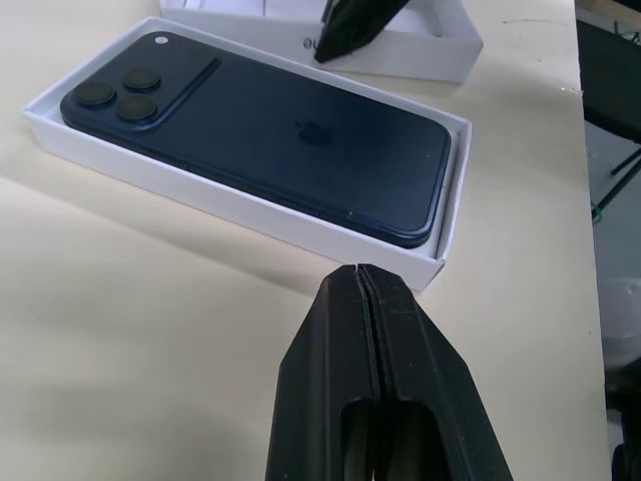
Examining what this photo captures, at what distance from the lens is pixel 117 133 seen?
14.7 cm

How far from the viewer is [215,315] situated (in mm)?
127

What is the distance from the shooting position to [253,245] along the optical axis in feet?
0.484

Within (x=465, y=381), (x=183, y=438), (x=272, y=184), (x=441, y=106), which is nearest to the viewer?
(x=465, y=381)

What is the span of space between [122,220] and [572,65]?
316 millimetres

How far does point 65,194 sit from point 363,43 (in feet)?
0.525

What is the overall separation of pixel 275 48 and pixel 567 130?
0.580ft

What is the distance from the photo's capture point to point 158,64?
0.171 metres

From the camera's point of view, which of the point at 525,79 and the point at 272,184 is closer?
the point at 272,184

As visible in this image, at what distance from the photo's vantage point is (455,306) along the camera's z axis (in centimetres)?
14.3

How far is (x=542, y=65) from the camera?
275 millimetres

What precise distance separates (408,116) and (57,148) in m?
0.150

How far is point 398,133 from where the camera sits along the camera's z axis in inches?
7.00

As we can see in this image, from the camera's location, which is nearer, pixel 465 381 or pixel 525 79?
pixel 465 381

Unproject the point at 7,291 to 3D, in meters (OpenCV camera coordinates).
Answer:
(-0.097, 0.015, 0.120)

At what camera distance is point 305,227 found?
0.467 feet

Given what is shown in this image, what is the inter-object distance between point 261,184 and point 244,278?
0.114ft

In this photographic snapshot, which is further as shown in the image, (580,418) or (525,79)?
(525,79)

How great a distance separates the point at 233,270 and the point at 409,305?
0.081 metres

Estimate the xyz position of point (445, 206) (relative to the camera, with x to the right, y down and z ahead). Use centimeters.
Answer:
(5.1, -1.5, 16.4)

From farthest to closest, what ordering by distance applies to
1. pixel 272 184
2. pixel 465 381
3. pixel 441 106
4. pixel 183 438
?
pixel 441 106 → pixel 272 184 → pixel 183 438 → pixel 465 381

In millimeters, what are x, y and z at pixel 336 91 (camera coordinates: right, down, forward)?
(7, -72, 187)

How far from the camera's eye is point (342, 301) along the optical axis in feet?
0.247
